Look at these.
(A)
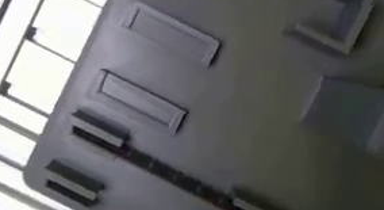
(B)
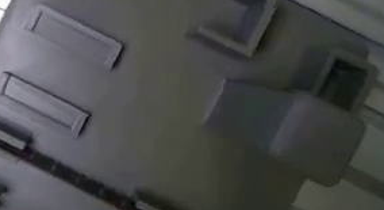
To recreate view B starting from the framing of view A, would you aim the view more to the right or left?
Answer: right
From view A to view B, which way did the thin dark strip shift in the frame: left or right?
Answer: left
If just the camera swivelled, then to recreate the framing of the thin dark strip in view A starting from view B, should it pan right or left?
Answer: left
